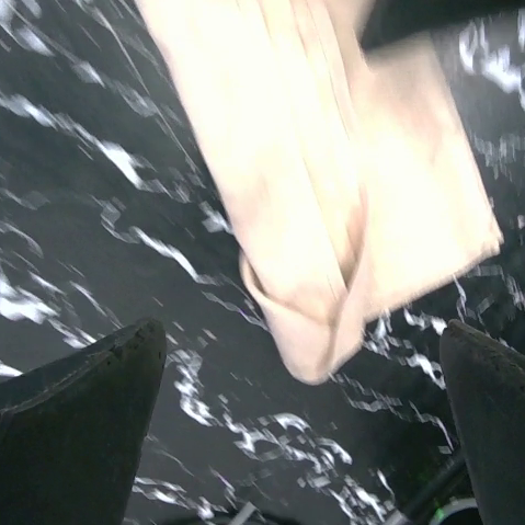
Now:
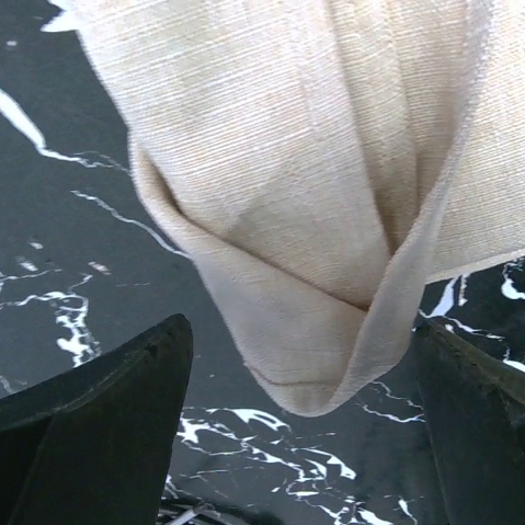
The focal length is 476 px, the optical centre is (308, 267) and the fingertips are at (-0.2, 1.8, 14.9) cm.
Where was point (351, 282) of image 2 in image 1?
[331, 315]
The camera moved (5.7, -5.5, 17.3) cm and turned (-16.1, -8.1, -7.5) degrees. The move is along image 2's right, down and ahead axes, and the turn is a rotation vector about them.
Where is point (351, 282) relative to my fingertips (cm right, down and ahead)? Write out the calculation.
Match in image 1: (331, 315)
Lens distortion: small
Without the rotation = (331, 315) rotated by (16.1, 8.1, 7.5) degrees = (402, 187)
Parallax in y = 187 - 282 = -95 px
Pixels from centre = 187 - 267 = -80 px
Depth = (focal length * move down - pixels from centre * move ahead) / parallax = (476 * (-5.5) - (-80) * 17.3) / (-95) = (-2618 - (-1384)) / (-95) = -1234 / (-95) = 13.0 cm
Right of the camera = (x - centre x) * depth / focal length = (351 - 308) * 13.0 / 476 = 1.2 cm
Down from the camera = (y - centre y) * depth / focal length = (282 - 267) * 13.0 / 476 = 0.4 cm
Offset = (right, down, depth) - fingertips = (1.2, 0.4, 13.0) - (-0.2, 1.8, 14.9) = (1.4, -1.4, -1.9) cm
Between the fingers? no
